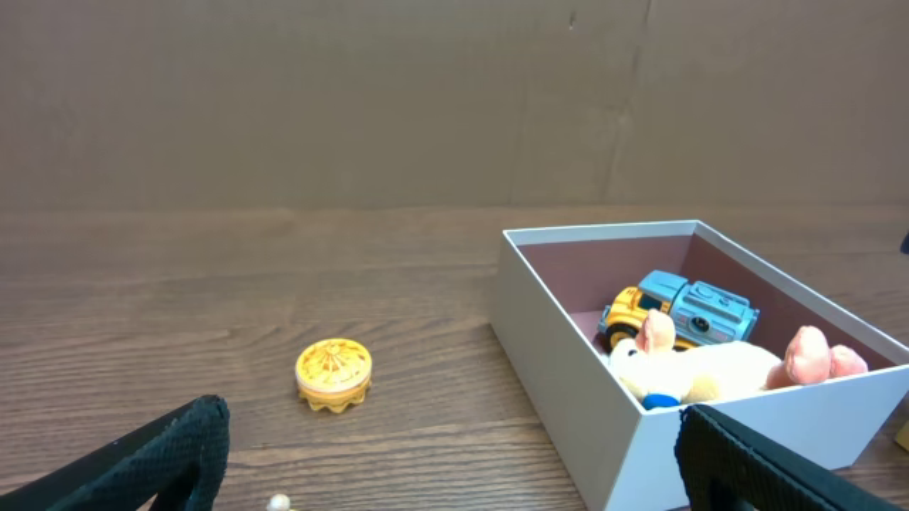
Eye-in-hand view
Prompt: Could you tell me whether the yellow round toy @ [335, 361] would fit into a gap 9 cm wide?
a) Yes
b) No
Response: a

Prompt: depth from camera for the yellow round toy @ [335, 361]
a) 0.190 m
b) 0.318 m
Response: b

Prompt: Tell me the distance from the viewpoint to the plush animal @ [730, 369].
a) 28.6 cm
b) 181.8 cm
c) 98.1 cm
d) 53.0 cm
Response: a

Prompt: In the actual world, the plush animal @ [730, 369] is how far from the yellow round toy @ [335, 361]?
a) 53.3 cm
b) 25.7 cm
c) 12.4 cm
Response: b

